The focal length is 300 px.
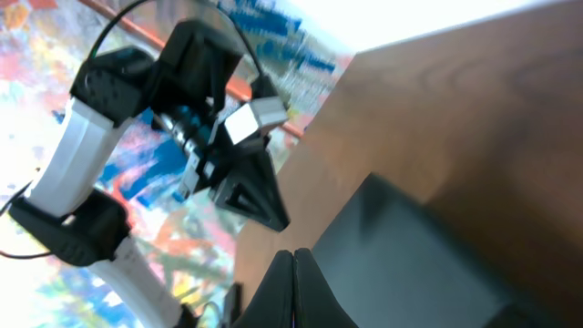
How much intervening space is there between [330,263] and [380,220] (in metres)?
0.076

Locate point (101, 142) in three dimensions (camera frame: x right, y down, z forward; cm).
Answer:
(-21.4, -2.3, 33.6)

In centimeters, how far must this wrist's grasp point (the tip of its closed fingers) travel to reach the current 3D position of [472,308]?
13.1

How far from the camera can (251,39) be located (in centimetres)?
116.9

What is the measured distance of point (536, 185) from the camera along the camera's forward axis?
253 millimetres

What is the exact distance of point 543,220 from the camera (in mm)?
233

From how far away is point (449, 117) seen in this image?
40.3cm

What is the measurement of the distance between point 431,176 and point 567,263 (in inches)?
6.89

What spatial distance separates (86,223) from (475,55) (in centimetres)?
60.3

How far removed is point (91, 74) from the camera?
289mm

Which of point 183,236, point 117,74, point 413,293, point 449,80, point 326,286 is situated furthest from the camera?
point 183,236

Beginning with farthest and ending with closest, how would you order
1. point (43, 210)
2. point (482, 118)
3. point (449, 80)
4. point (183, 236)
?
point (183, 236), point (449, 80), point (43, 210), point (482, 118)

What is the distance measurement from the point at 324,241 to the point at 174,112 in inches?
8.74

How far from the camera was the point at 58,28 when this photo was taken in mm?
1075

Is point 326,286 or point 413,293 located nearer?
point 326,286

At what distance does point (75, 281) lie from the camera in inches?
49.45

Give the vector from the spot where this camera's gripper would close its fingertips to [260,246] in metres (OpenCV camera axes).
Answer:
(-0.077, 0.198, 0.724)

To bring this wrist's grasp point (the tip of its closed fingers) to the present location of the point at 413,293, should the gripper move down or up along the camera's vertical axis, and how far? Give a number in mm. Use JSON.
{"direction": "down", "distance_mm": 55}

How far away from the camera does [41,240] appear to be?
1.244ft

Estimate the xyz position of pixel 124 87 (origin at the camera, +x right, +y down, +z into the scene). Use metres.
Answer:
(-0.164, -0.075, 0.293)

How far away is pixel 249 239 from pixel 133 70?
745 mm

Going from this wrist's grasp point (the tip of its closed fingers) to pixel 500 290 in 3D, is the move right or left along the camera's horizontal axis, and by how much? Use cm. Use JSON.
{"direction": "right", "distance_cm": 11.5}

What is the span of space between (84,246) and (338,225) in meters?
0.338

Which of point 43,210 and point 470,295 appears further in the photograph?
point 43,210

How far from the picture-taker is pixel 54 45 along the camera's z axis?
1093mm

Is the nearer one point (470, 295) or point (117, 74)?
point (470, 295)

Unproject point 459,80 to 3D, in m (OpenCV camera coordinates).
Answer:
(0.248, -0.119, 0.426)
